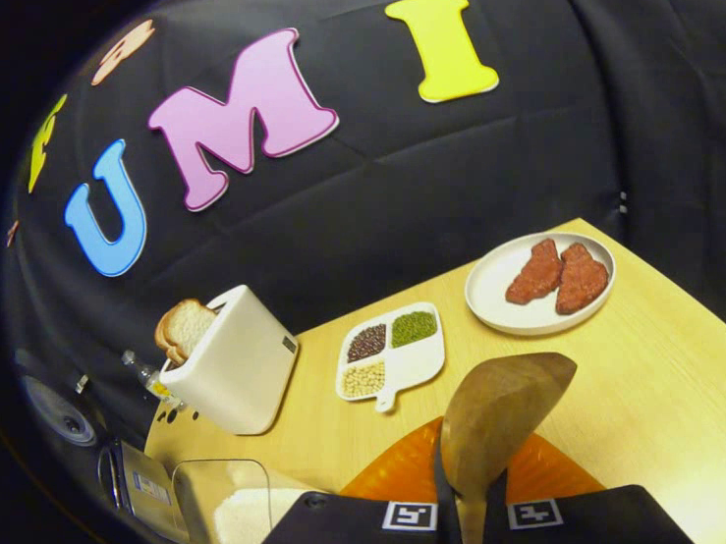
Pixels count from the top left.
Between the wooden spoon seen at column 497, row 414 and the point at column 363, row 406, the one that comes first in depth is the wooden spoon seen at column 497, row 414.
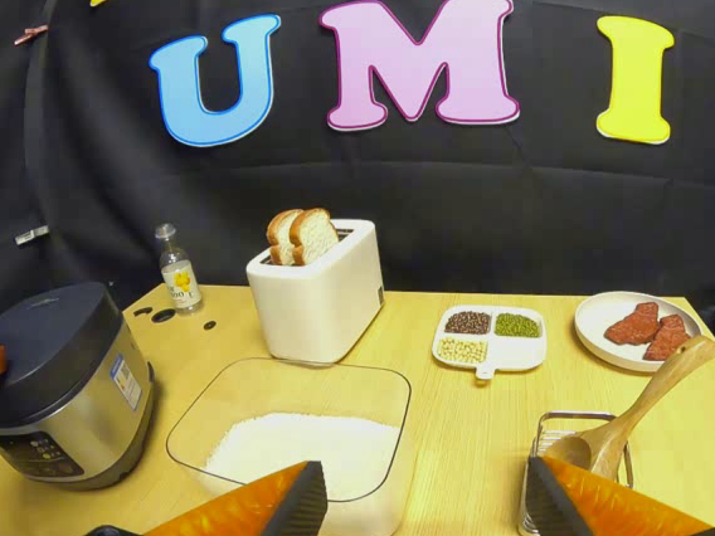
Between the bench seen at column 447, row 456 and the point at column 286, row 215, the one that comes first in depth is the bench seen at column 447, row 456.
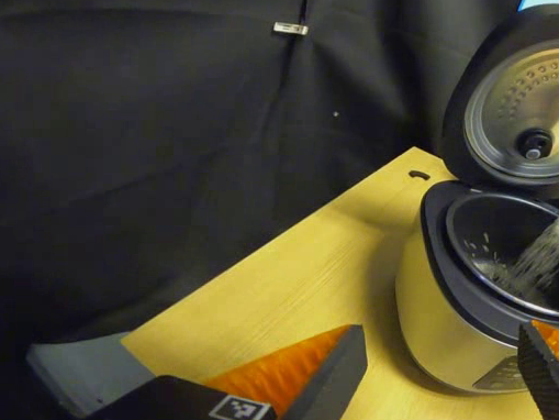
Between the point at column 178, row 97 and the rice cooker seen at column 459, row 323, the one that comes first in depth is the rice cooker seen at column 459, row 323.
